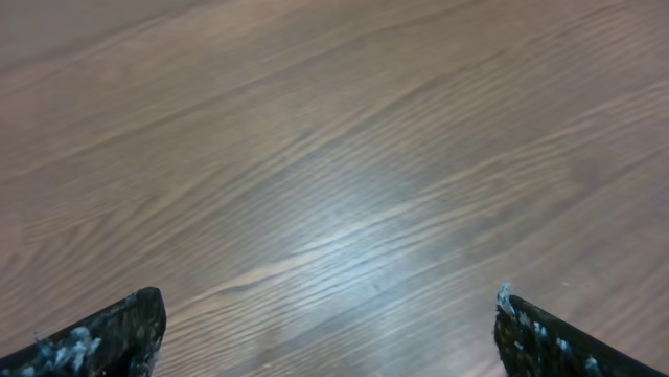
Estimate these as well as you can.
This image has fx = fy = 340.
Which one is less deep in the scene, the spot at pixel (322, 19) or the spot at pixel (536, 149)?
the spot at pixel (536, 149)
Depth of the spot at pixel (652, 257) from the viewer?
around 0.324 meters
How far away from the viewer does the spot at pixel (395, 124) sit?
around 0.386 meters
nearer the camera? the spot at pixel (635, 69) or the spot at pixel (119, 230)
the spot at pixel (119, 230)
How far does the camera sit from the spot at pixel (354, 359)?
around 0.297 meters
